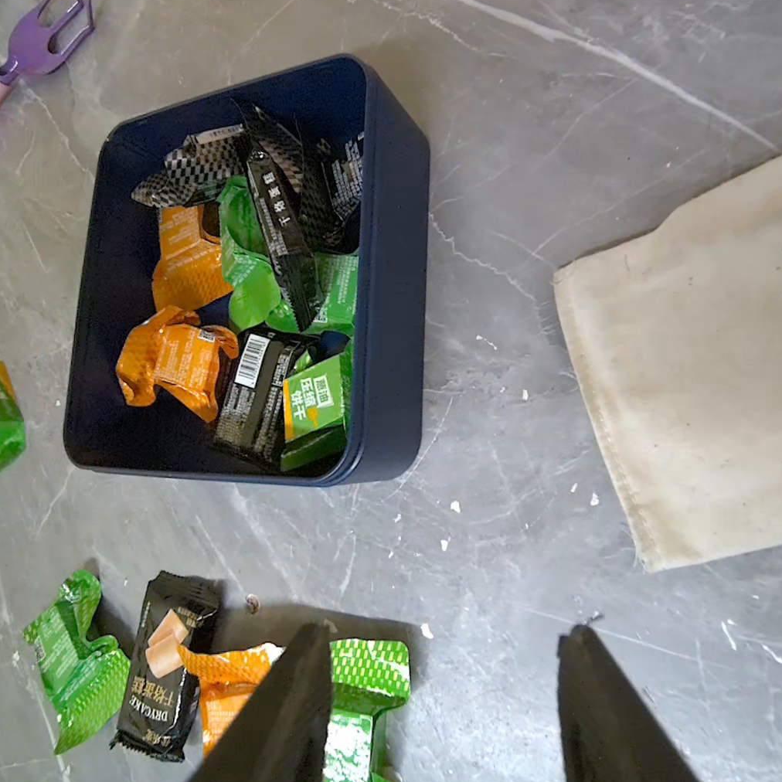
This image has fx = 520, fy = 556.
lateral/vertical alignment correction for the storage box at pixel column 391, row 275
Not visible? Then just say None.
Left: 22 millimeters, then up: 10 millimeters.

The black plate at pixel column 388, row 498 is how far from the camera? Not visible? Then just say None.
None

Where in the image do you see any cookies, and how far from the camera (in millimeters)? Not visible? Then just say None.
column 256, row 291, 288 millimeters

